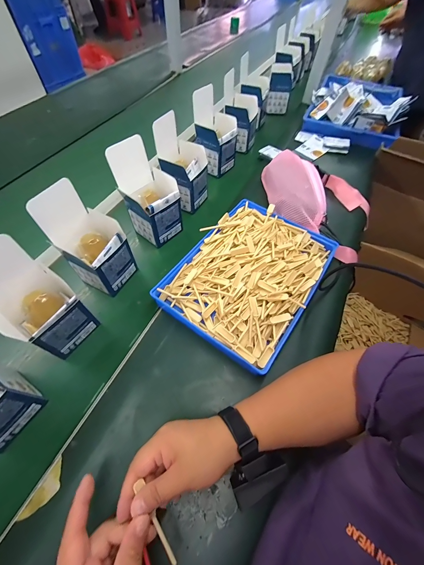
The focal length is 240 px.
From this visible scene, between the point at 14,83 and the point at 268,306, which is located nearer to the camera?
the point at 268,306

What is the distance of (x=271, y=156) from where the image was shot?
0.701 metres

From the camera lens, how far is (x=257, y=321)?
0.398 m

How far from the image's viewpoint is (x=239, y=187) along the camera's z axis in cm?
70.9

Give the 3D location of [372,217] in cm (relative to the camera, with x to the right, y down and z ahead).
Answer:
(69.2, -28.0, 104.0)

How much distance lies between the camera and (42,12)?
1660 mm

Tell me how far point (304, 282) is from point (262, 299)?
0.087m

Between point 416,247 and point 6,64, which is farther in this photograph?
point 6,64

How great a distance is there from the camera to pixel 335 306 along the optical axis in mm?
465

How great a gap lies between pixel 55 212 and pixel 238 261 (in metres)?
0.314

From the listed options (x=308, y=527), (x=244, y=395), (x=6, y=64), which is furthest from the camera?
(x=6, y=64)

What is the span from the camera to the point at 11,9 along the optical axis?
1.513 m

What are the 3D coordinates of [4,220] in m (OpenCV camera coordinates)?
(-0.565, -0.168, 0.658)

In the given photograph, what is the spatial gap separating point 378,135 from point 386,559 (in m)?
0.919

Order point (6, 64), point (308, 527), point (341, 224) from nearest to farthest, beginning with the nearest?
point (308, 527) < point (341, 224) < point (6, 64)

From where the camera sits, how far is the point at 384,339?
0.853 meters

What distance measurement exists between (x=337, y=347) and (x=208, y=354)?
579 millimetres

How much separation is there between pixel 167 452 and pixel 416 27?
65.11 inches

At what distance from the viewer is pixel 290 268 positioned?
45.2 centimetres

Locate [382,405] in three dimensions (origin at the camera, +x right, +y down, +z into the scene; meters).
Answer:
(0.185, 0.134, 0.263)

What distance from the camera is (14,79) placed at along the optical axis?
1.677 m

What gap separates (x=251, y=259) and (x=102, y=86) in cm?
109.3

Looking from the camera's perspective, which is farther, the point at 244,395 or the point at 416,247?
the point at 416,247
